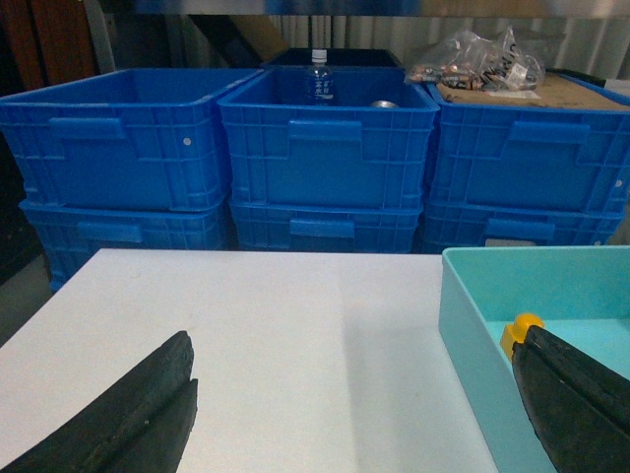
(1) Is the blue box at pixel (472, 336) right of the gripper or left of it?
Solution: Right
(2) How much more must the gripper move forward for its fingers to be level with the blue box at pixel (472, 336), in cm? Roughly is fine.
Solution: Approx. 19 cm
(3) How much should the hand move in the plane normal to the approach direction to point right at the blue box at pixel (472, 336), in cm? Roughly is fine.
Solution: Right 13 cm, down 18 cm
